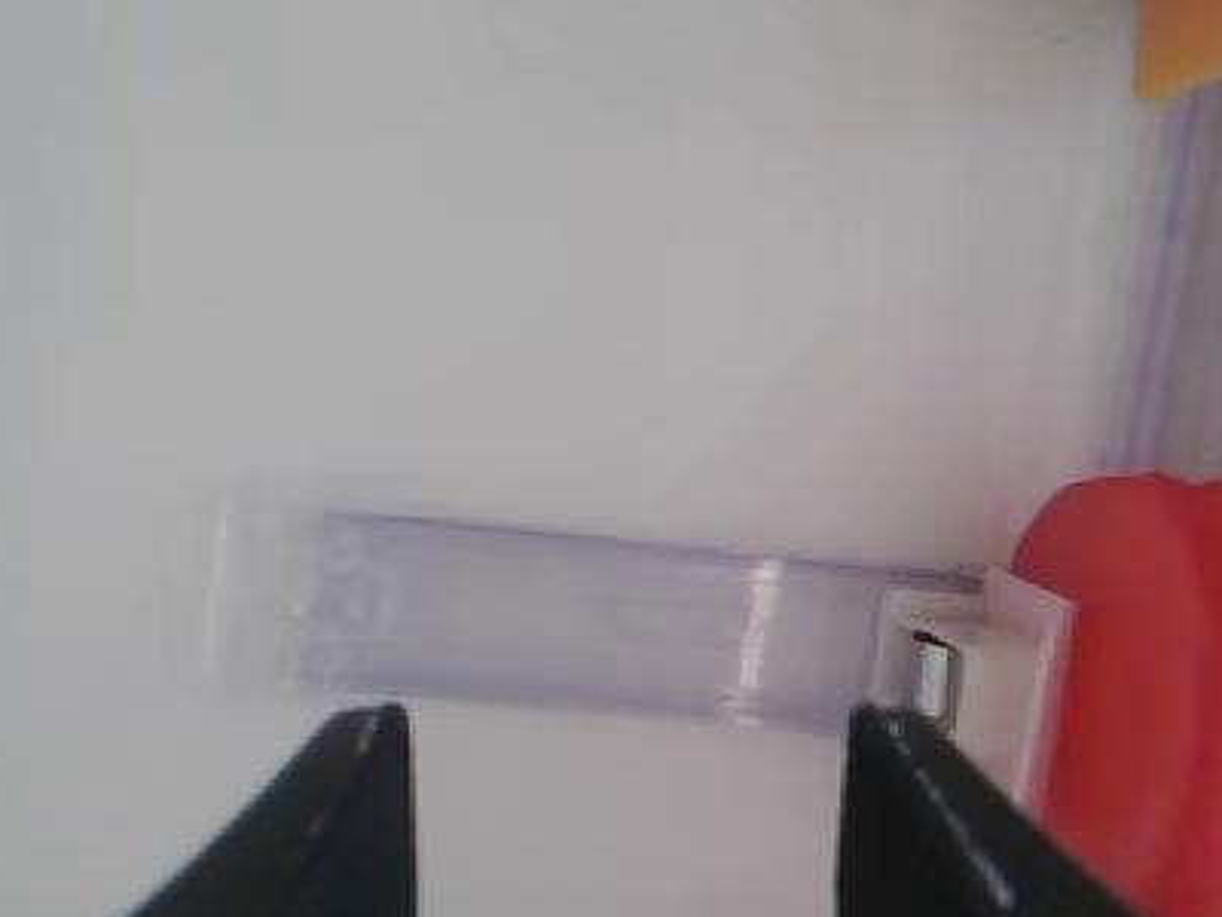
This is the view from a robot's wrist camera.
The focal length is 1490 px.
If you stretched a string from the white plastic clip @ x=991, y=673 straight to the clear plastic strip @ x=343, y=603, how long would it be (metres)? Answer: 0.117
